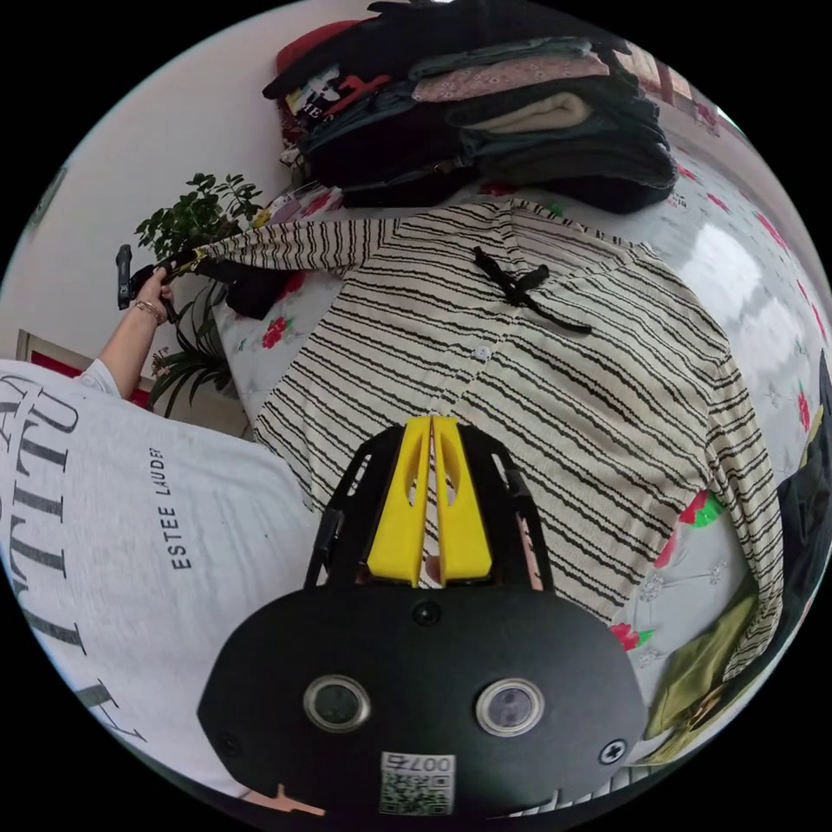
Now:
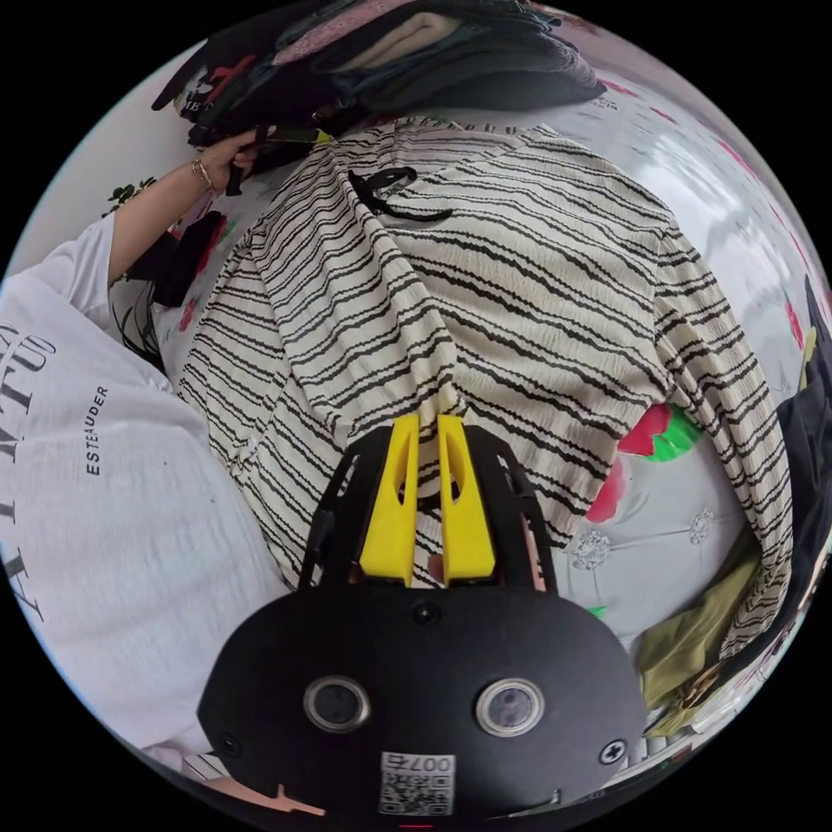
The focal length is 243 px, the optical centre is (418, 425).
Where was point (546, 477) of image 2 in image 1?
[634, 538]
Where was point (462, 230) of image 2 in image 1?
[600, 351]
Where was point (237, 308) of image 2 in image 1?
[350, 350]
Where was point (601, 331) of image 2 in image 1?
[676, 441]
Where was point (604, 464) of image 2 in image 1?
[670, 528]
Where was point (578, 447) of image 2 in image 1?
[655, 518]
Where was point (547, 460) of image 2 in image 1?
[636, 526]
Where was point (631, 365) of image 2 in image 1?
[691, 466]
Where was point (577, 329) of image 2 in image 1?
[664, 439]
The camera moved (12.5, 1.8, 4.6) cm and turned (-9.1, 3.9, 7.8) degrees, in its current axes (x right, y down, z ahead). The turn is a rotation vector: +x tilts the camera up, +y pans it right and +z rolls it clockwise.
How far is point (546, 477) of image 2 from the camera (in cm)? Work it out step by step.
Match in image 1: (634, 538)
Lens distortion: too large to triangulate
Depth ~ 14.5 cm
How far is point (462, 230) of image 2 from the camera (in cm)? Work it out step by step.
Match in image 1: (600, 351)
Lens distortion: too large to triangulate
Depth ~ 15.0 cm
